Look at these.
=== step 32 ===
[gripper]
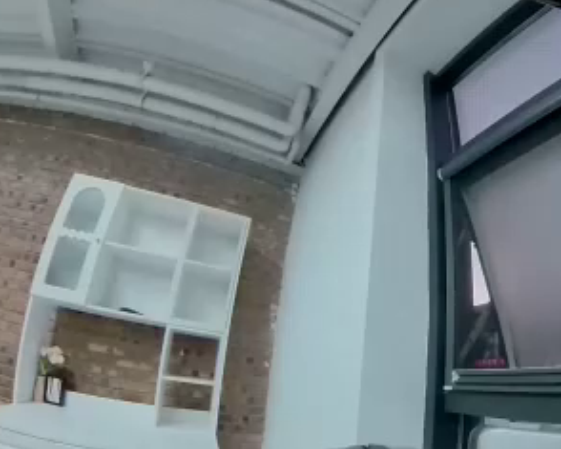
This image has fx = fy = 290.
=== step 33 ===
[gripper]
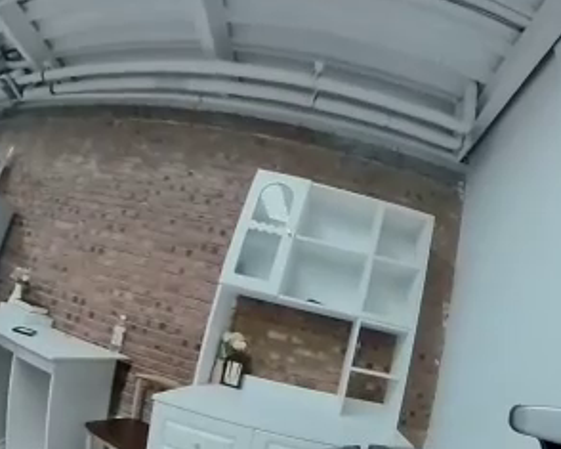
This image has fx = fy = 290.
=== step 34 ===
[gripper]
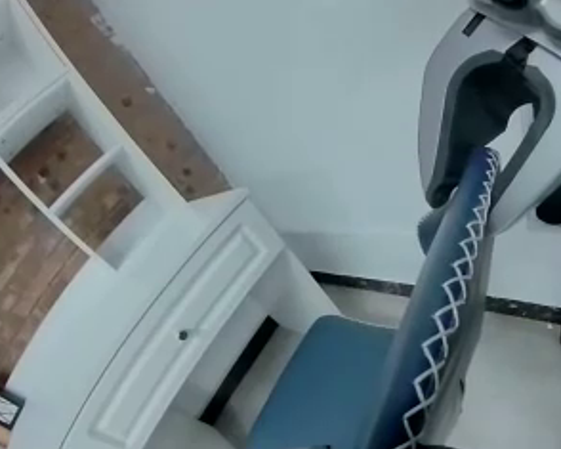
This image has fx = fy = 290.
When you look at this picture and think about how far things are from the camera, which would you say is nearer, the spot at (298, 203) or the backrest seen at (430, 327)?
The backrest seen at (430, 327) is closer.
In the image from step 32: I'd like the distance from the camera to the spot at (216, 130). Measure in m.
Close to 2.03 m.
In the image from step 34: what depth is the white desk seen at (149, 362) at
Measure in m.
Maybe 0.50 m.
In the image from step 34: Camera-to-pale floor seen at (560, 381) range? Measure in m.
Somewhere near 0.46 m.
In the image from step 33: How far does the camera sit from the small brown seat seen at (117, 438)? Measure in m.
I'd estimate 1.10 m.
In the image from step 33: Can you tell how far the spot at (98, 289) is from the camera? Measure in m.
Estimated at 1.77 m.
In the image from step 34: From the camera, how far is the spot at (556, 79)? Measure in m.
That's 0.09 m.
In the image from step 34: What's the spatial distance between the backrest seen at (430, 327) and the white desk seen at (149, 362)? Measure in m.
It's about 0.55 m.
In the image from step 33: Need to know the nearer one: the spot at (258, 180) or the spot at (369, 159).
The spot at (258, 180) is closest.
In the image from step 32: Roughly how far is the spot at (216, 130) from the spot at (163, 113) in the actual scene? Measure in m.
My estimate is 0.36 m.
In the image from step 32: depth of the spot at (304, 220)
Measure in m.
Estimated at 1.76 m.
